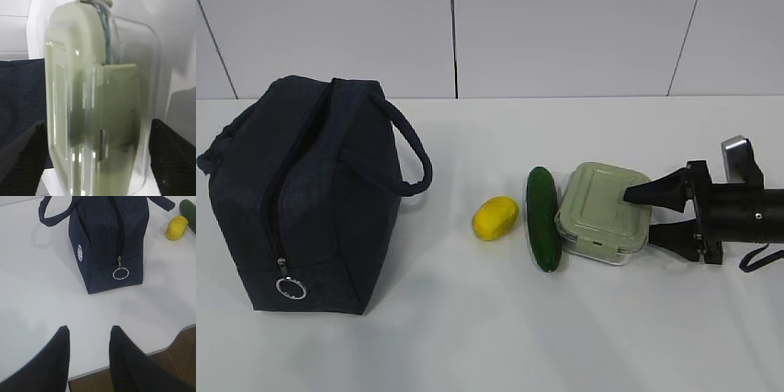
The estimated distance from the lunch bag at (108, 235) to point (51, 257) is twenty-two centimetres.
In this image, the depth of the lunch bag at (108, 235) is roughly thirty-one centimetres.
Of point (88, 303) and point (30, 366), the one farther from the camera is point (88, 303).
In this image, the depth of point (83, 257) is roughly thirty-eight centimetres.
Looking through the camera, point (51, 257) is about forty-eight centimetres away.
